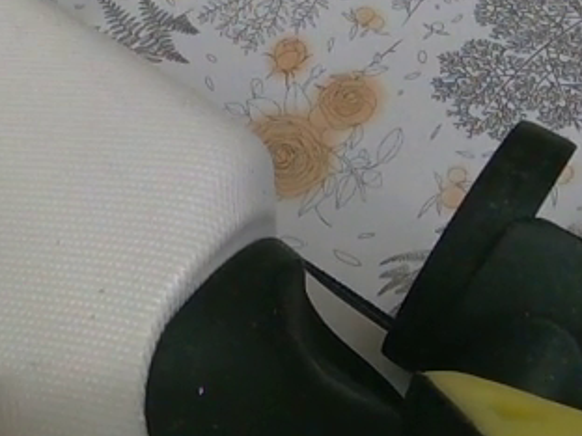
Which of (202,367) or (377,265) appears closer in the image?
(202,367)

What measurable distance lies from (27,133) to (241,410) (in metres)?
0.051

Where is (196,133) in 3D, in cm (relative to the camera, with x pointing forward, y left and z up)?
(10.6, 1.4, 1.2)

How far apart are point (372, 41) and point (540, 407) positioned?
0.993 feet

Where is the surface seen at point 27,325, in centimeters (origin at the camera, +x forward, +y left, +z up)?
(9.6, 3.6, -1.5)

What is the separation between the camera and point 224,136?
0.349 ft

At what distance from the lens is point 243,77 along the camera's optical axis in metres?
0.362

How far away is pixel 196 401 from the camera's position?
0.093 meters

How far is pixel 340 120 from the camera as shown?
13.87 inches

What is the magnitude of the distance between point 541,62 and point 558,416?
1.010ft

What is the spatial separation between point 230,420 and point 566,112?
30.1cm

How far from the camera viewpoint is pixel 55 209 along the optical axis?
0.101 metres

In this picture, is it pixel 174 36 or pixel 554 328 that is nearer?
pixel 554 328

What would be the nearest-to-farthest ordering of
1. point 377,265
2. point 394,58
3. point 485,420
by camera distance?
point 485,420
point 377,265
point 394,58

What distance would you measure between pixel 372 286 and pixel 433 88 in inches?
4.09

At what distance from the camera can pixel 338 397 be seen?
9.6cm

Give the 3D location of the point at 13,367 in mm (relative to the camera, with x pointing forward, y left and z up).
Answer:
(94, 37, -20)

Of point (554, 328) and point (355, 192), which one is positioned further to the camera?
point (355, 192)

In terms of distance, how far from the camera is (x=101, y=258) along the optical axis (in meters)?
0.098

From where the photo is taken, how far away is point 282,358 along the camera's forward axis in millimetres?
96

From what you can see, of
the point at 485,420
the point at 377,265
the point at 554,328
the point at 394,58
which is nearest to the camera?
the point at 485,420

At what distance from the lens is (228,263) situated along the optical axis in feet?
0.331
